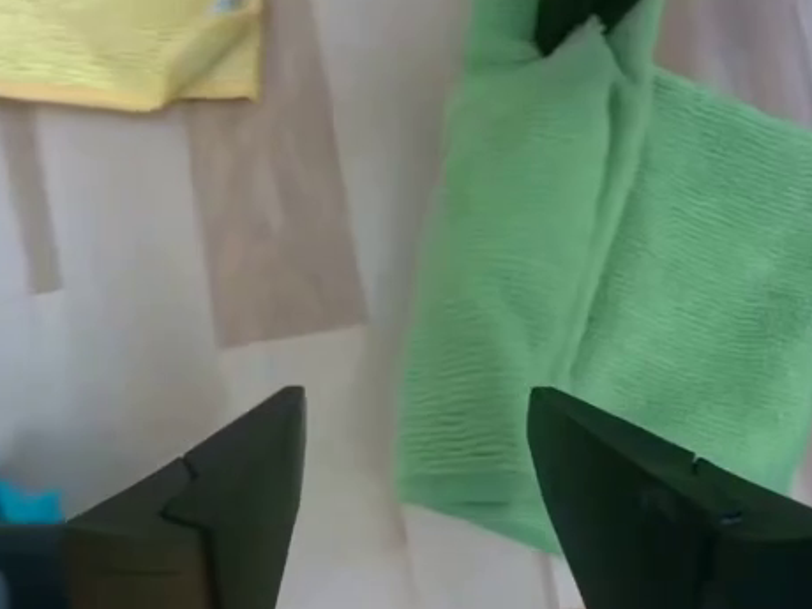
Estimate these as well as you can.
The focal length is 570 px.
How much approach distance remains between the fingertips and the yellow towel at (x=120, y=48) (centimetres)? Round it. ~10 centimeters
What translation, sideways and vertical only, points the jaws at the yellow towel at (x=120, y=48) (centimetres)? Round it. left: 9 centimeters, then up: 7 centimeters
does the gripper need to shift right to line up with the green towel at (x=654, y=226)
(Y/N) Y
Before grasping, in my camera's picture, do I need to go up or down to point straight at the green towel at (x=654, y=226)? up
